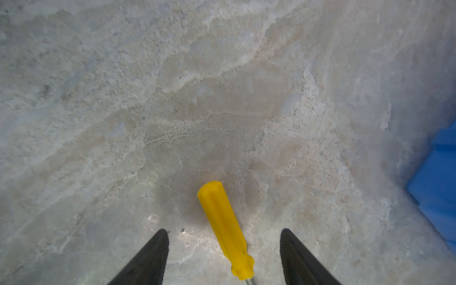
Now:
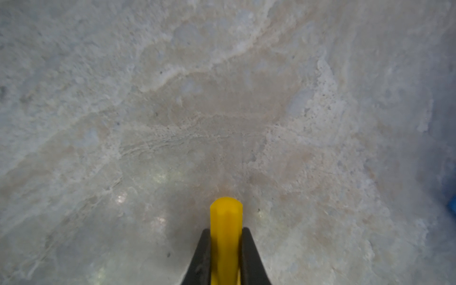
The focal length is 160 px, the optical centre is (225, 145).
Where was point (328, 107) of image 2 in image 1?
[312, 108]
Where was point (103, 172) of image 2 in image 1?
[130, 158]
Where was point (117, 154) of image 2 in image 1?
[142, 144]
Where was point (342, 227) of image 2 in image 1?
[324, 205]
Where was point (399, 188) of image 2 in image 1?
[368, 173]
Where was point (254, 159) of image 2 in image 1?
[254, 149]
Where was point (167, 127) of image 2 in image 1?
[184, 121]
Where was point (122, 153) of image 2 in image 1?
[146, 143]
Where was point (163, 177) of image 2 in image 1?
[180, 163]
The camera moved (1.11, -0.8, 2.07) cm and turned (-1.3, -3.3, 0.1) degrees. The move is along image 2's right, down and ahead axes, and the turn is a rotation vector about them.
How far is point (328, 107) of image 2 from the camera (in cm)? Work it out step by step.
In image 1: (312, 108)
Lens distortion: small
With the camera's turn undone = (312, 108) rotated by (1.3, 3.3, -0.1) degrees = (325, 103)
Disparity in y = 103 - 107 = -4 px, too small to triangulate
Estimated depth ≈ 9.9 cm
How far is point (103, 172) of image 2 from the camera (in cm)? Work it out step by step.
In image 1: (130, 158)
Lens distortion: small
With the camera's turn undone = (130, 158) rotated by (1.3, 3.3, -0.1) degrees = (142, 154)
Disparity in x = 142 - 103 = 39 px
Pixels from centre = 142 - 225 = -83 px
Depth = (focal length × move right - pixels from centre × move ahead) / disparity = (160 × 1.11 - (-83) × 2.07) / 39 = (177.6 - (-171.81)) / 39 = 349.41 / 39 = 9.0 cm
